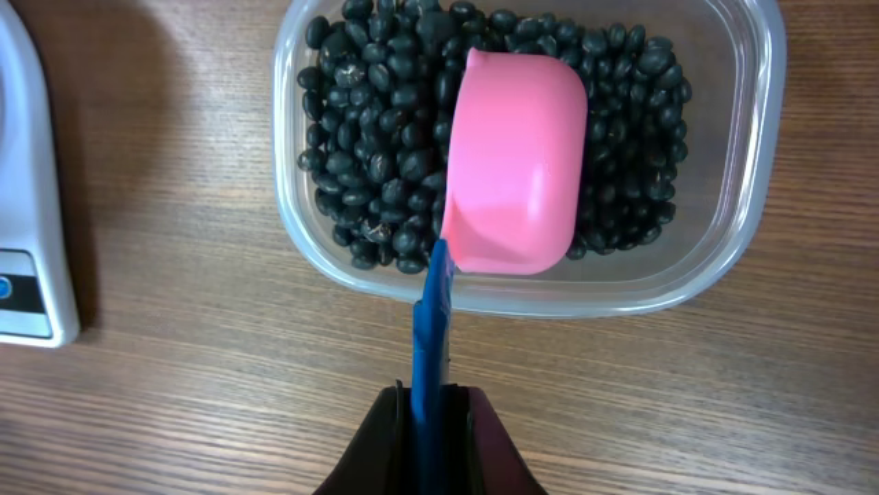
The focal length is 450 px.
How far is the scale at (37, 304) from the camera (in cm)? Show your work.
True size ~ 16.1 cm
Edge pixels: (39, 65), (39, 345)
Apparent size = 345 - 65 = 280 px
Depth = focal length * true size / apparent size = 450 * 16.1 / 280 = 25.9 cm
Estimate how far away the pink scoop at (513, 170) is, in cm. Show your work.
True size ~ 6.3 cm
Edge pixels: (504, 272), (525, 56)
Apparent size = sqrt((525 - 504)**2 + (272 - 56)**2) = 217 px
Depth = focal length * true size / apparent size = 450 * 6.3 / 217 = 13.1 cm
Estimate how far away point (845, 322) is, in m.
0.200
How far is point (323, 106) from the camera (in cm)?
15.6
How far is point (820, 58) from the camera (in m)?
0.185
